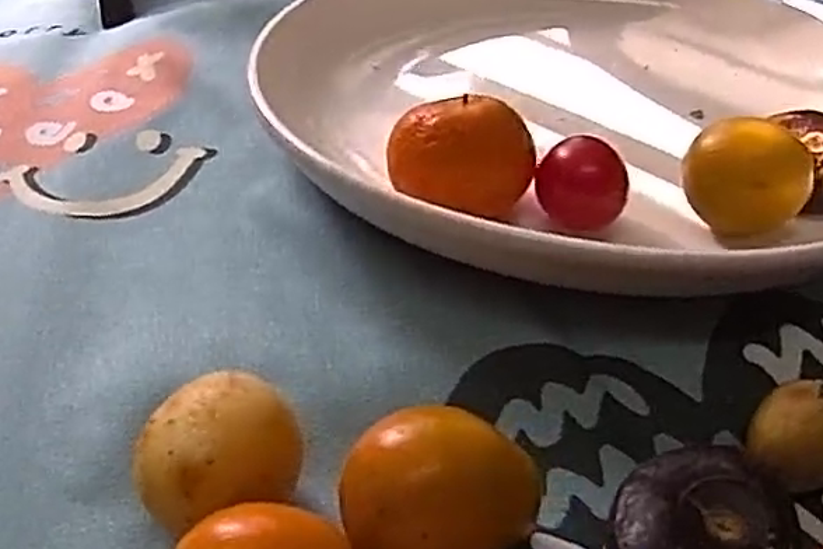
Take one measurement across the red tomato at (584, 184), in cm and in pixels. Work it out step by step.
Actual size ≈ 2.8 cm
Edge pixels: (533, 184), (627, 184)
Size in pixels = 627 − 533 = 94 px
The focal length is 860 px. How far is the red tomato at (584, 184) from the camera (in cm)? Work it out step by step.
Depth = focal length × actual size ÷ size in pixels = 860 × 2.8 ÷ 94 = 25.6 cm
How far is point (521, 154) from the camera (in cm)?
24.9
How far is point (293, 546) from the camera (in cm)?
15.2
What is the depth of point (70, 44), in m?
0.366
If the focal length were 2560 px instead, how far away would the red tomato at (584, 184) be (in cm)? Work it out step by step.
Depth = focal length × actual size ÷ size in pixels = 2560 × 2.8 ÷ 94 = 76.3 cm
